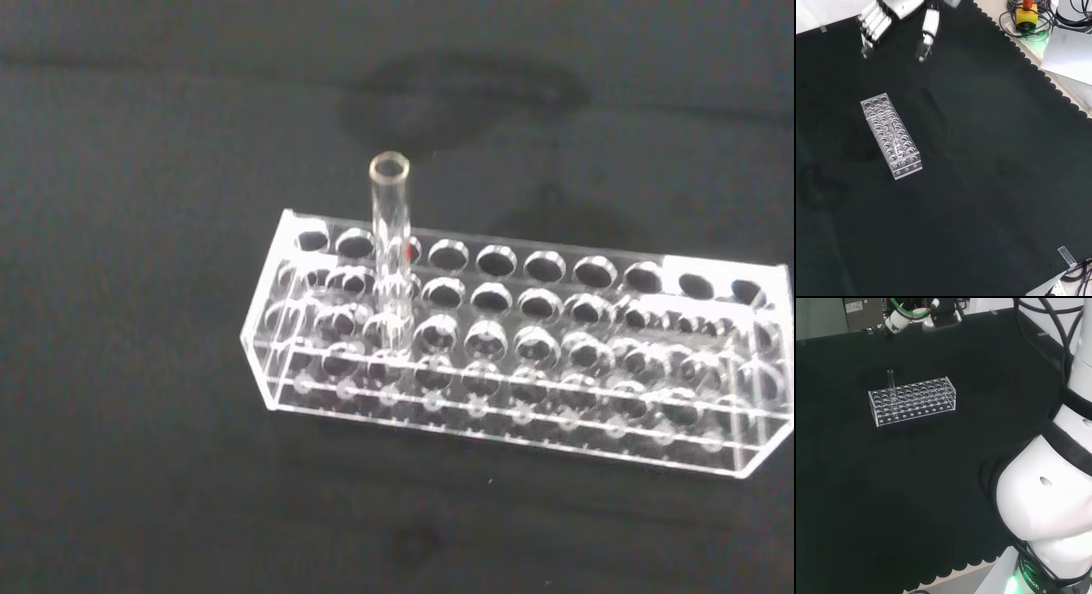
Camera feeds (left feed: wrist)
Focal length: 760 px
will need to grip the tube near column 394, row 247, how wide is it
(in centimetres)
Approximately 1.5 centimetres
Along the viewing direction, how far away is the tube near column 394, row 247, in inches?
Approximately 13.4 inches
